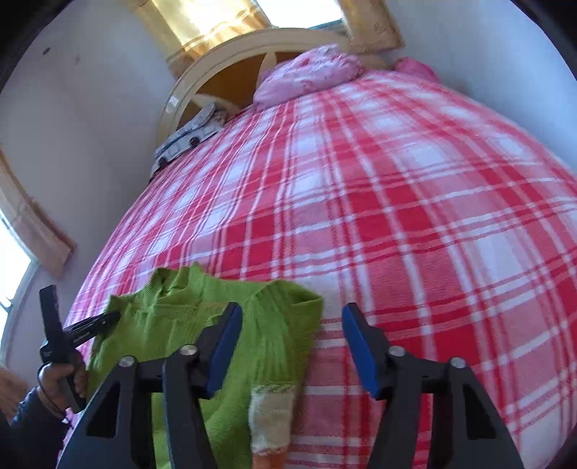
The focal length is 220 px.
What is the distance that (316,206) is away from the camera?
25.2 cm

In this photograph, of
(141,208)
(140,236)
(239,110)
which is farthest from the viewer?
(239,110)

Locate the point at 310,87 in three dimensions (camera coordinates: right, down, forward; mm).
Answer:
(83, -695, 777)

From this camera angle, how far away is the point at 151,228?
497mm

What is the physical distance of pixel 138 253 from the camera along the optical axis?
43.1 centimetres

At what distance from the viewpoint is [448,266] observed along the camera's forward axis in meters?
0.141

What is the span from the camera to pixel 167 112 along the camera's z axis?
1244 mm

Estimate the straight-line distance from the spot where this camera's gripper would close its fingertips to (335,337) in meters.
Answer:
0.050

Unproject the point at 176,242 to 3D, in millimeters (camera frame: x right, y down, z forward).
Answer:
(-204, -9, 358)

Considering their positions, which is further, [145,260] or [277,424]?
[145,260]

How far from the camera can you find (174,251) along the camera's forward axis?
0.335 meters

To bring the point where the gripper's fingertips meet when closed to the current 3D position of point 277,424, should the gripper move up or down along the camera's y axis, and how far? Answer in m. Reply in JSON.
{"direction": "down", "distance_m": 0.071}

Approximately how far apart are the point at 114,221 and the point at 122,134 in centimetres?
78.6

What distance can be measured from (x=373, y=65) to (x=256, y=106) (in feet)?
2.539

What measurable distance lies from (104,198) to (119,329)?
72.74 inches

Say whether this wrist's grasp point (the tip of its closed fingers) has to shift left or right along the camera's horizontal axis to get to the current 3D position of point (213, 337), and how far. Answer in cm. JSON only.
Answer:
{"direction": "left", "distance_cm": 3.4}

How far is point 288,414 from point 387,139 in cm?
35.9

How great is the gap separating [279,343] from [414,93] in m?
0.624

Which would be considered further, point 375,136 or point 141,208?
point 141,208

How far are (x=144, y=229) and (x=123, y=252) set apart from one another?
0.100 m

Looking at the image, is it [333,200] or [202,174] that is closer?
[333,200]

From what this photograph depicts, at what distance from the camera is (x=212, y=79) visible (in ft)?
3.555

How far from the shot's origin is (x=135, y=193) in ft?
5.701

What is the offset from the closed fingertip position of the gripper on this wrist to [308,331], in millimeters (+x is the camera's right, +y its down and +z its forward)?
(11, 24, 22)

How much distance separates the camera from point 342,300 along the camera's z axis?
0.556 feet

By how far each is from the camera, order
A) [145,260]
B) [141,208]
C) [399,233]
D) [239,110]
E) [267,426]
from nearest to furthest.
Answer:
1. [267,426]
2. [399,233]
3. [145,260]
4. [141,208]
5. [239,110]

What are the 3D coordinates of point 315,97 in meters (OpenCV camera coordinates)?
(0.092, -0.568, 0.700)
